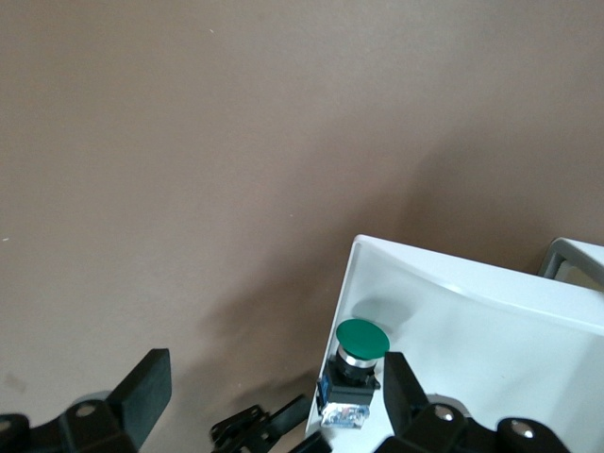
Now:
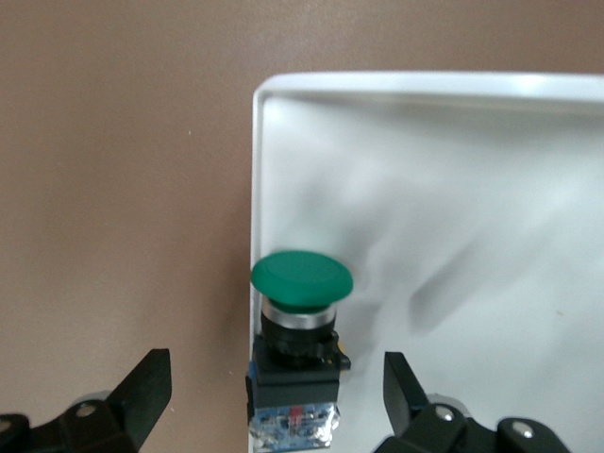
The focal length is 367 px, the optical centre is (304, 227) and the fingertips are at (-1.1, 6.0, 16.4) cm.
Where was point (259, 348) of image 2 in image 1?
[332, 370]
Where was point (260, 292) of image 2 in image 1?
[338, 340]
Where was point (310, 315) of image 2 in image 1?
[364, 361]
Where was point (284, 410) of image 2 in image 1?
[340, 405]
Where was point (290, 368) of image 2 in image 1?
[348, 384]
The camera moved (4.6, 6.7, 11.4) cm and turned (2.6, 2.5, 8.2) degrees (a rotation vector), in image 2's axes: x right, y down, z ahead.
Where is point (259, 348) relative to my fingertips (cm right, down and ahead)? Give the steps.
Match in image 1: (332, 370)
Lens distortion: small
Corrected for the turn = (332, 370) rotated by (-2.6, -2.5, -8.2) degrees = (338, 384)
Shift in x = 338 − 259 = 79 px
Pixels from centre = 338 − 304 = 34 px
Depth = (focal length × move right − pixels from centre × move ahead) / shift = (367 × 4.6 − 34 × 11.4) / 79 = (1688.2 − 387.6) / 79 = 1300.6 / 79 = 16.5 cm
Right of the camera = (x − centre x) × depth / focal length = (259 − 304) × 16.5 / 367 = -2.0 cm
Down from the camera = (y − centre y) × depth / focal length = (348 − 227) × 16.5 / 367 = 5.4 cm
From the fingertips = (right, down, depth) − fingertips = (-2.0, 5.4, 16.5) − (-1.1, 6.0, 16.4) = (-0.9, -0.6, 0.1) cm
If I closed now, would that point be between the fingertips? yes
